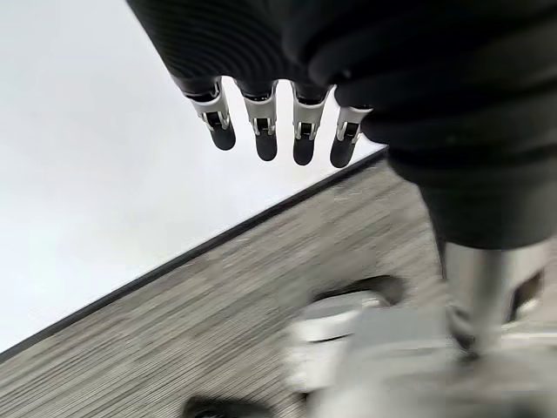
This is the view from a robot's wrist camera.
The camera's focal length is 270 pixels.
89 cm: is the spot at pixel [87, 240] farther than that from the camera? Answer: No.
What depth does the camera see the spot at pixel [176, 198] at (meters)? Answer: 0.44 m.
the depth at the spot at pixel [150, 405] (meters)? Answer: 0.51 m.
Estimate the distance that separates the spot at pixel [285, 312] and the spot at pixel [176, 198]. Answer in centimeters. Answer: 29 cm.
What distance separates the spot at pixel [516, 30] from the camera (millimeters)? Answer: 34 mm.
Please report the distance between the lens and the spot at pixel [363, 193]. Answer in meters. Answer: 0.56 m.
